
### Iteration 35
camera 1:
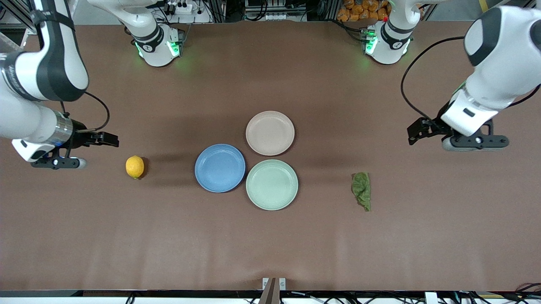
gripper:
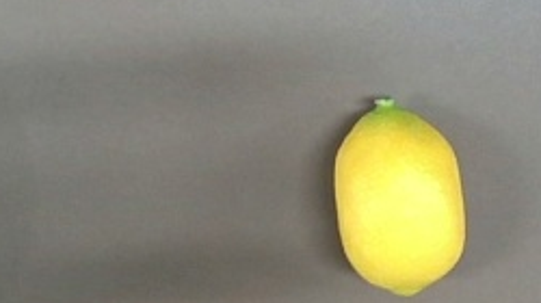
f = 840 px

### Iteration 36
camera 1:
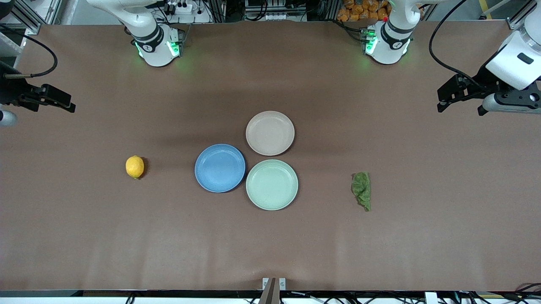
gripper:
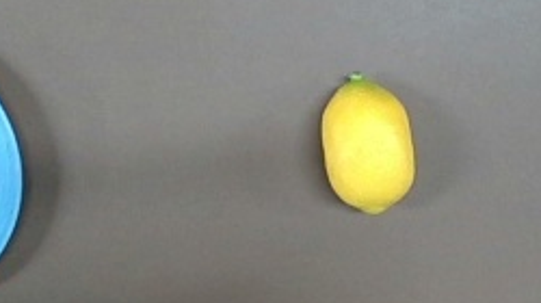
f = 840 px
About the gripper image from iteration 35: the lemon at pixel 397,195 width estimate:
6 cm
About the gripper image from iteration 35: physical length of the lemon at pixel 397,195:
9 cm
